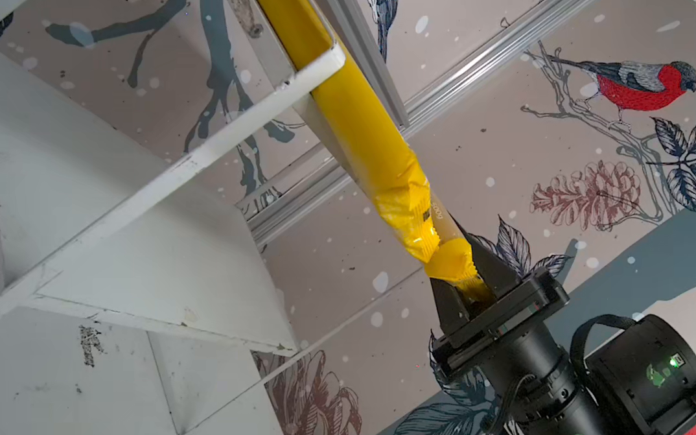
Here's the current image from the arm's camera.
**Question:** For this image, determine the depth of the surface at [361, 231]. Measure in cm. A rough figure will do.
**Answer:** Approximately 81 cm.

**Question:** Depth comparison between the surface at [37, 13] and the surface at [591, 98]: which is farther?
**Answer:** The surface at [591, 98].

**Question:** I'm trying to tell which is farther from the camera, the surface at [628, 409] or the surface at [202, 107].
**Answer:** The surface at [202, 107].

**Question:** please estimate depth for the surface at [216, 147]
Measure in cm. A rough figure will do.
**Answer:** Approximately 23 cm.

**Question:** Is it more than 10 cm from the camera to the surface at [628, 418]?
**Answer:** Yes.

